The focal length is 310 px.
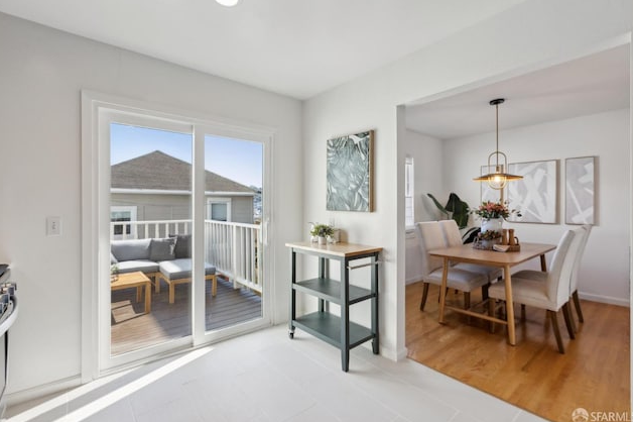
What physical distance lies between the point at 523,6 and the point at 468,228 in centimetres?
405

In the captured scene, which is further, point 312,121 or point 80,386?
point 312,121

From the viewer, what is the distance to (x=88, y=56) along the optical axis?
2.14 metres

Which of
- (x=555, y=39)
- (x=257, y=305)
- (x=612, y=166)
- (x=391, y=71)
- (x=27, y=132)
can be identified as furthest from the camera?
(x=612, y=166)

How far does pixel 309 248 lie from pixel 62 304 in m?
1.78

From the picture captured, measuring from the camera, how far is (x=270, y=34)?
210 cm

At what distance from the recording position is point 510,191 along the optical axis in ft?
15.1

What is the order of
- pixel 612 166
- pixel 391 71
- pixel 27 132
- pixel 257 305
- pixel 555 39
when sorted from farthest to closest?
pixel 612 166, pixel 257 305, pixel 391 71, pixel 27 132, pixel 555 39

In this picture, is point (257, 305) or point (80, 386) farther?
point (257, 305)

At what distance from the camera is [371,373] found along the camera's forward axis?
2301mm

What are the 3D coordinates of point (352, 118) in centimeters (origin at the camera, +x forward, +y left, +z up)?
(284, -33, 85)

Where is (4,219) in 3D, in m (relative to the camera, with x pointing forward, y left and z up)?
(1.89, 1.91, -0.05)

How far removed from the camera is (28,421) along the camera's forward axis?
1.79 metres

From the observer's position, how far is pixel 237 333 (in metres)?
2.93

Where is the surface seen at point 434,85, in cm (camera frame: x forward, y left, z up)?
(220, -85, 90)

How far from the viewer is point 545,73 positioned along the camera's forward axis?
2.67 metres

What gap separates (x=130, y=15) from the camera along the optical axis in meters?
1.89

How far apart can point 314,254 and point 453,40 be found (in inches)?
74.1

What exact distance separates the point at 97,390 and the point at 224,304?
1.07 meters

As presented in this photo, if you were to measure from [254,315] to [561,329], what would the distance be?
308 centimetres

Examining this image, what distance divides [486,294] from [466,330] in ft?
2.47

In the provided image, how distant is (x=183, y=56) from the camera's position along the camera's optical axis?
7.81 feet

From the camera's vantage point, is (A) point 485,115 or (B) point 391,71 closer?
(B) point 391,71
